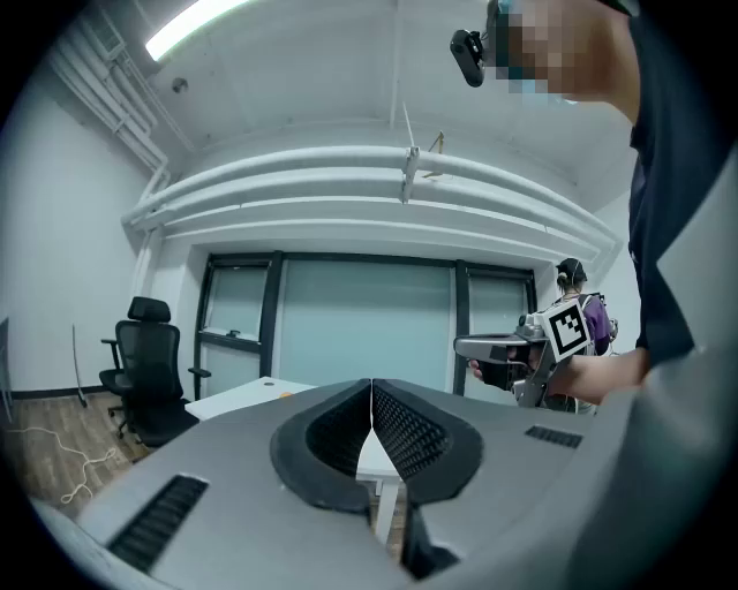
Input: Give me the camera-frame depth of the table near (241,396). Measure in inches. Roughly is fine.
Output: Approx. 27 inches.
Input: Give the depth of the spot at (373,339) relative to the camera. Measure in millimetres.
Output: Approx. 1469 millimetres.
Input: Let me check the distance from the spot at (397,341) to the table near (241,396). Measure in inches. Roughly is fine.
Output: Approx. 46 inches.
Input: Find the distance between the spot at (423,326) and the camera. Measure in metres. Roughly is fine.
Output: Approx. 1.48 metres.
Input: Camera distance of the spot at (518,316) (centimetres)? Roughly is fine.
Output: Approx. 147 centimetres.
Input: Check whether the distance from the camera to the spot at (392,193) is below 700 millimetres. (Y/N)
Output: N.
